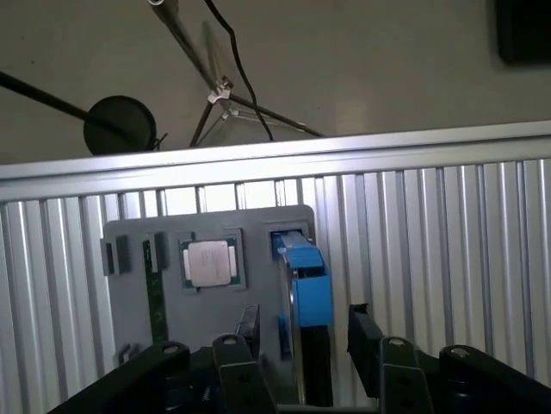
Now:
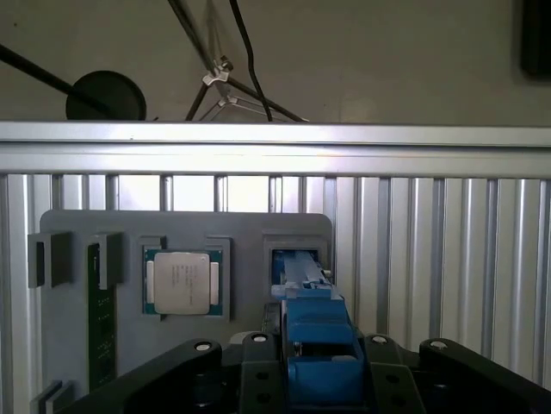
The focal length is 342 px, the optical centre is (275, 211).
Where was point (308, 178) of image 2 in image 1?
[303, 179]
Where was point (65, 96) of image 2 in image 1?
[82, 121]
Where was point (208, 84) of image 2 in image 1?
[213, 102]
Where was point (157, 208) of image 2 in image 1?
[193, 211]
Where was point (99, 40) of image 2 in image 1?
[108, 68]
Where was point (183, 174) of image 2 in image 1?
[210, 185]
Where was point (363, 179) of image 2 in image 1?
[343, 176]
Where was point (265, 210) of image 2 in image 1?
[272, 205]
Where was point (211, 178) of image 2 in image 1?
[232, 185]
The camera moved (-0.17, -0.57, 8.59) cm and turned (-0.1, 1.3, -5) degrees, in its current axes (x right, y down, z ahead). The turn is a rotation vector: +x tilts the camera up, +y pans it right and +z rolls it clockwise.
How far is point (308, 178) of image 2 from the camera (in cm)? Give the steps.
In image 1: (303, 179)
Lens distortion: small
Corrected for the turn = (303, 179) rotated by (0.1, -1.3, 5) degrees = (298, 181)
Disparity in x = 298 - 308 = -10 px
Pixels from centre = 298 - 275 = 23 px
Depth = (focal length * move right - pixels from centre * move ahead) / disparity = (342 * (-0.17) - 23 * 8.59) / (-10) = (-58.14 - 197.57) / (-10) = -255.71 / (-10) = 25.6 cm
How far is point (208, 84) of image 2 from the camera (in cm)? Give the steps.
In image 1: (213, 102)
Lens distortion: small
Corrected for the turn = (213, 102) rotated by (0.1, -1.3, 5) degrees = (215, 96)
Disparity in y = 96 - 84 = 12 px
Pixels from centre = 96 - 211 = -115 px
Depth = (focal length * move down - pixels from centre * move ahead) / disparity = (342 * (-0.57) - (-115) * 8.59) / 12 = (-194.94 - (-987.85)) / 12 = 792.91 / 12 = 66.1 cm
